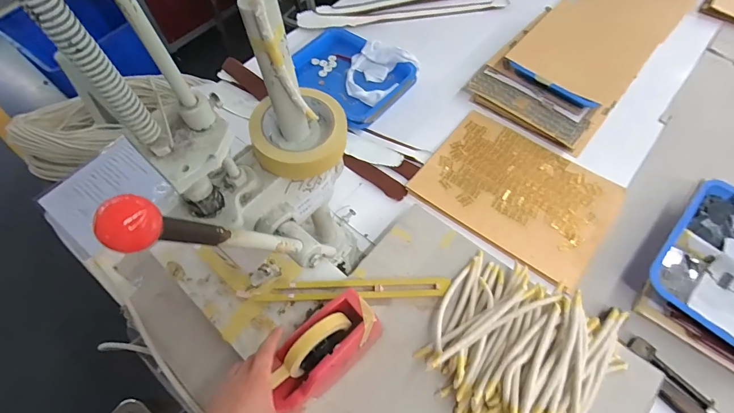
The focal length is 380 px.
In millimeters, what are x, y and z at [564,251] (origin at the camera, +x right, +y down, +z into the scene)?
(357, 81, 691)

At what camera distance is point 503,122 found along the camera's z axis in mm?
828

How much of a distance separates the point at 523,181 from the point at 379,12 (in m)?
0.621

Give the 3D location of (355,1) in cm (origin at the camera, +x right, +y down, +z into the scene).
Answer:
(-3.1, -56.6, 105.8)

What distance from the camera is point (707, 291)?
605 millimetres

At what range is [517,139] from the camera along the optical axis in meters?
0.809

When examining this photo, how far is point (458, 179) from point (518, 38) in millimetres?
379

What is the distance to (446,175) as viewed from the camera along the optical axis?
0.777 m

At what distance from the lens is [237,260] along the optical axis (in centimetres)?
47.7

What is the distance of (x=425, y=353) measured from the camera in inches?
22.35

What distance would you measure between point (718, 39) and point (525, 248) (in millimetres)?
765

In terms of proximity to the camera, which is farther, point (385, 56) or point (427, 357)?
point (385, 56)

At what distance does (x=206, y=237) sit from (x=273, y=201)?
6.11 inches

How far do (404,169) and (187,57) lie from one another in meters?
1.581

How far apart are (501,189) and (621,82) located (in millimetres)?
345

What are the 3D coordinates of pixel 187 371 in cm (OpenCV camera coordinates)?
(-29.1, 26.7, 62.0)

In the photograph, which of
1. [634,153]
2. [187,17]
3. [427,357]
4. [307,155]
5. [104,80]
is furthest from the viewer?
[187,17]

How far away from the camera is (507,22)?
0.947 meters

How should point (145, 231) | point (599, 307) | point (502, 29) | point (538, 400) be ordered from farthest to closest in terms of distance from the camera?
point (502, 29) > point (599, 307) > point (538, 400) > point (145, 231)

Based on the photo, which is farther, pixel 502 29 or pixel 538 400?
pixel 502 29

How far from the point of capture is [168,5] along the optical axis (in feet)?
5.456

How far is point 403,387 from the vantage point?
55.6cm

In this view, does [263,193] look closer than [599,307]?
Yes
